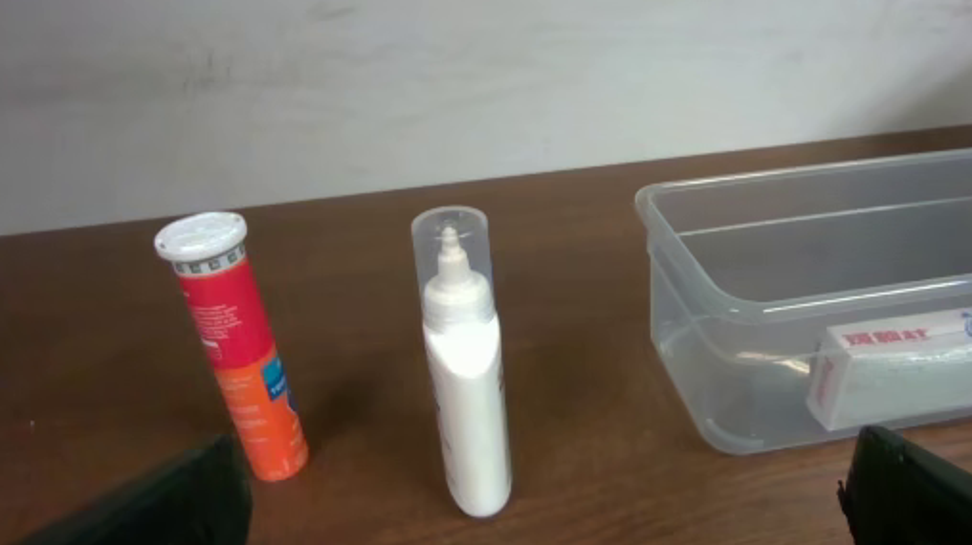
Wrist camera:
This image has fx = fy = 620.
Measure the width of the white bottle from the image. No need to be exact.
Roughly 3 centimeters.
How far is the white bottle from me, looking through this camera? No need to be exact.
About 24 centimeters from the camera.
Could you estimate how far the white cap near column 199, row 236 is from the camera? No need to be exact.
It's about 25 centimeters away.
